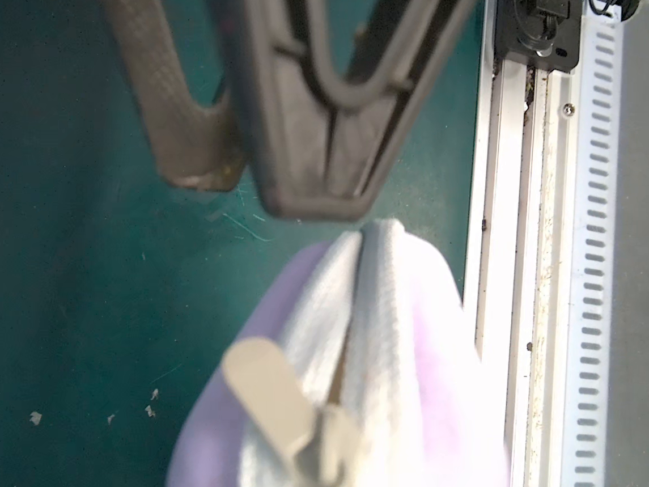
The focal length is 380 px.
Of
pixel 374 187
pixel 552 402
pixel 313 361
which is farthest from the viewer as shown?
pixel 552 402

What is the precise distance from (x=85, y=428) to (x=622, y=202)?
16.13 inches

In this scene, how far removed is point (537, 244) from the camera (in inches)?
11.16

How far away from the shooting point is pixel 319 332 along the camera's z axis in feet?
0.23

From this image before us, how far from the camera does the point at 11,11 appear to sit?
0.24 metres

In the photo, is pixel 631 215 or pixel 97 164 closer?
pixel 97 164

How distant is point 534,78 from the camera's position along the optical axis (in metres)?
0.30

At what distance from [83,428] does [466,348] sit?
233 millimetres

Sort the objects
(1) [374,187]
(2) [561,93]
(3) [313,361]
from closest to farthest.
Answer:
(3) [313,361] → (1) [374,187] → (2) [561,93]

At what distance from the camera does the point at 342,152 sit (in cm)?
8.0

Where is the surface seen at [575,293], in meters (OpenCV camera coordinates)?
(0.195, 0.037, 0.285)

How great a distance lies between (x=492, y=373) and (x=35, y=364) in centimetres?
28.9

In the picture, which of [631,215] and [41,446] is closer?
[41,446]

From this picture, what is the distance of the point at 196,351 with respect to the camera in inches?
9.15

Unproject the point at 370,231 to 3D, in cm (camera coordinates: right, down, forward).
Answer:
(1.0, -0.2, 8.3)

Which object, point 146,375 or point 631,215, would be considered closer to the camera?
point 146,375

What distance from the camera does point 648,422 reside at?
0.29 m

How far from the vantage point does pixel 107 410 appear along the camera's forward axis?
220 mm

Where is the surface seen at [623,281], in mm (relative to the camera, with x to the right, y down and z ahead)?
(241, 29, 293)

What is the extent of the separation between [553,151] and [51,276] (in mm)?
352

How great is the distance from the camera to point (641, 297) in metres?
0.30

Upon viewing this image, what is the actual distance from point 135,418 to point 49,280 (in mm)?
89

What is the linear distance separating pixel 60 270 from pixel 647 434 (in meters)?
0.44
